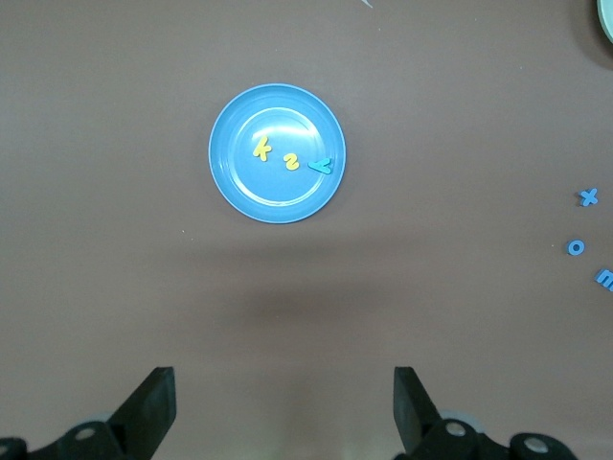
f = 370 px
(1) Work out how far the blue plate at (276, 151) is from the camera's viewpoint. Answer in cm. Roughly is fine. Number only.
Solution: 55
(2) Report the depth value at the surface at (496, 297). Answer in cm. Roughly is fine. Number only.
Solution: 60
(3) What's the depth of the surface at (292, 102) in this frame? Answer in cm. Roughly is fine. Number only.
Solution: 54
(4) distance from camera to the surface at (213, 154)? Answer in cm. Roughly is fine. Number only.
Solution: 54
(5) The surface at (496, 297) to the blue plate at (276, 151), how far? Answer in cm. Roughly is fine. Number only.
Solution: 42
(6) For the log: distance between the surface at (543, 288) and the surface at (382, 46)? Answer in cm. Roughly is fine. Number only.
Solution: 46
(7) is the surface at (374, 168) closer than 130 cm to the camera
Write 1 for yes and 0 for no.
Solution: 1
